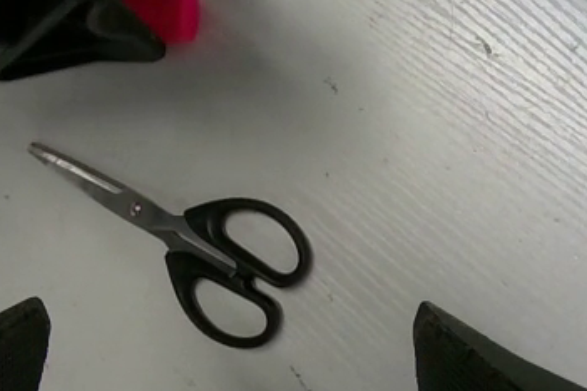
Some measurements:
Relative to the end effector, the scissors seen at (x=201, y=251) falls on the left.
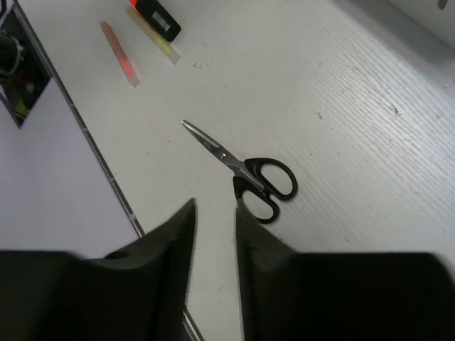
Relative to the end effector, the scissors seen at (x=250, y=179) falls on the right.
